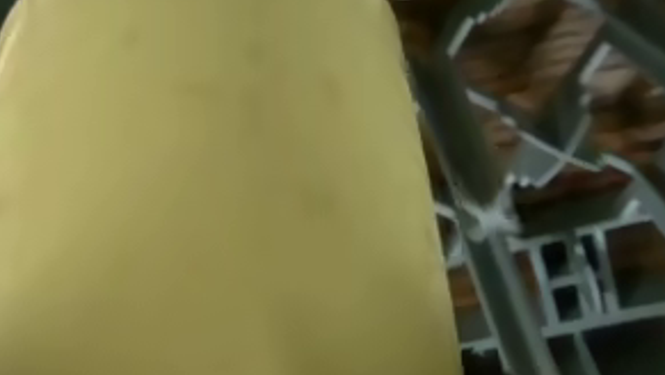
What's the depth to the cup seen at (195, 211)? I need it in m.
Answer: 0.077 metres
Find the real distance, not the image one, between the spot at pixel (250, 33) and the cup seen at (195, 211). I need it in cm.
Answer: 2.4 centimetres
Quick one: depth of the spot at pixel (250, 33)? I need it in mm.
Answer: 88 millimetres
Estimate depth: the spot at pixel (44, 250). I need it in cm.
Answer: 7.6 centimetres
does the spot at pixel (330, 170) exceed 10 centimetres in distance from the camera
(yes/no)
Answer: No
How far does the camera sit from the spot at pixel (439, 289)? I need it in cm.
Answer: 9.4 centimetres
